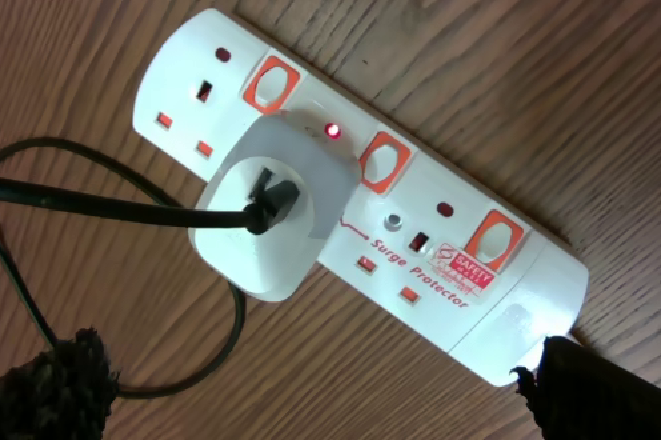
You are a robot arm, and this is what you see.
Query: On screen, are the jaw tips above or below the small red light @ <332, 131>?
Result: Below
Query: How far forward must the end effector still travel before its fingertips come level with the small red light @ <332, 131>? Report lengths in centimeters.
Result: 9.7
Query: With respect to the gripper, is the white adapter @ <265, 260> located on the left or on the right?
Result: left
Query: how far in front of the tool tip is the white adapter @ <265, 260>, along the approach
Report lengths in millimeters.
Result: 61
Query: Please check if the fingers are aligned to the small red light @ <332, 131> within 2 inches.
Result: Yes
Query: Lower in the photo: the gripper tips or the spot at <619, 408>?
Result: The spot at <619, 408>
